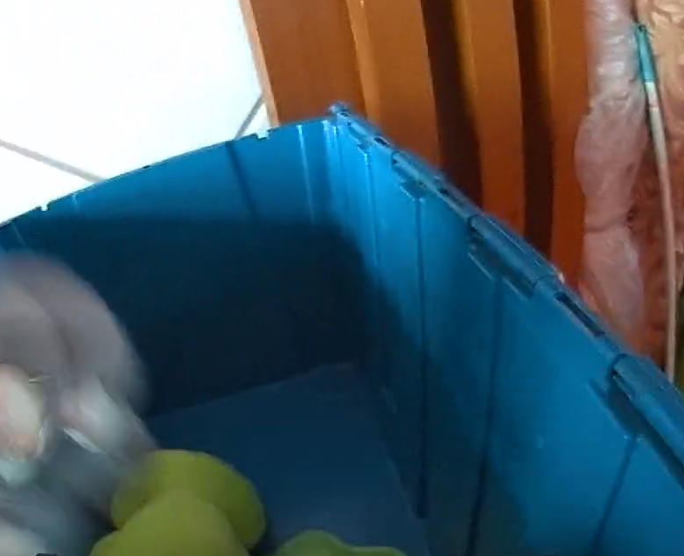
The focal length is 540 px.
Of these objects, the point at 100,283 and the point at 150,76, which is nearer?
the point at 100,283

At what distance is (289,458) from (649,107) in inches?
32.50

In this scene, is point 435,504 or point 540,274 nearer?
point 540,274

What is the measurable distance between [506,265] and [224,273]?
0.384m

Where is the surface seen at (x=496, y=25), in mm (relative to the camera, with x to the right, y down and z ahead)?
(213, -358, 671)

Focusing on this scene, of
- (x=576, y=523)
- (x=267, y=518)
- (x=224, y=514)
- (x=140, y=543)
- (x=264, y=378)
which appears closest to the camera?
(x=576, y=523)

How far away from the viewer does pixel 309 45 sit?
0.640 m

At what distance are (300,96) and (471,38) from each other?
24.2 cm

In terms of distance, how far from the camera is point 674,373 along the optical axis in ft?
3.374

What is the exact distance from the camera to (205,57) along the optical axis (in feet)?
2.306

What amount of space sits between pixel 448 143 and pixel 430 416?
489 millimetres

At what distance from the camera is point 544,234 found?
879 millimetres

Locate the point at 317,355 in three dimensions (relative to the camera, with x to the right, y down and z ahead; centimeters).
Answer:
(-2.8, 9.1, 63.5)

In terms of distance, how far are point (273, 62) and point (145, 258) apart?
0.292 meters

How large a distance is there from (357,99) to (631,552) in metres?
0.641

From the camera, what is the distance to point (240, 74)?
2.404 ft

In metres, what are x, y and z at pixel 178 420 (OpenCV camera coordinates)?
(-0.195, 0.166, 0.608)

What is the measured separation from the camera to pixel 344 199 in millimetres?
530

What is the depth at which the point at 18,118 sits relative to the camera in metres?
0.629

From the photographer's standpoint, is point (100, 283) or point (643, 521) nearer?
point (643, 521)

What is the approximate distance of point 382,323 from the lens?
475mm

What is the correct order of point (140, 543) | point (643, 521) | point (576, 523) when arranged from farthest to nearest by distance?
point (140, 543) → point (576, 523) → point (643, 521)

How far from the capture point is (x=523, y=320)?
0.225 metres
